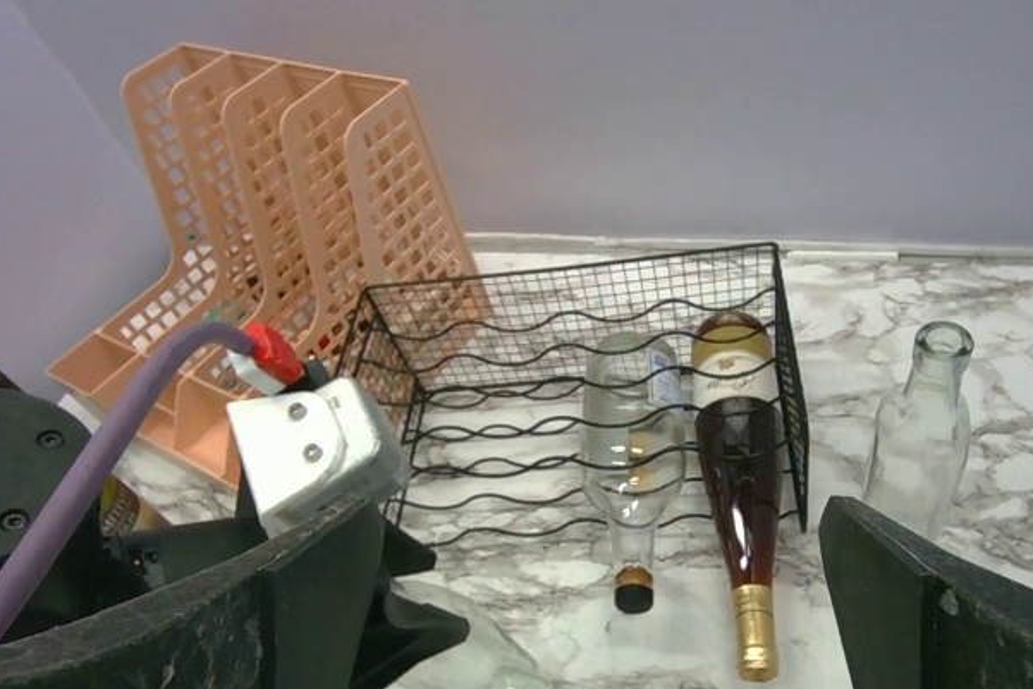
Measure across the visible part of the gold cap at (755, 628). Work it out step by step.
True size ≈ 6.6 cm
Opposite edges: (752, 584), (759, 680)
Size in the image = √((759 - 752)² + (680 - 584)²) = 96 px
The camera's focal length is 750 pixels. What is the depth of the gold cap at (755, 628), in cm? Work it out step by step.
Depth = focal length · true size / size in the image = 750 · 6.6 / 96 = 51.6 cm
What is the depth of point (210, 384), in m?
0.739
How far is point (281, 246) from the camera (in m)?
0.809
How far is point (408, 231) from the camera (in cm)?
70.1
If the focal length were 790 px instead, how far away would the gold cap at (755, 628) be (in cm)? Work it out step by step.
Depth = focal length · true size / size in the image = 790 · 6.6 / 96 = 54.3 cm
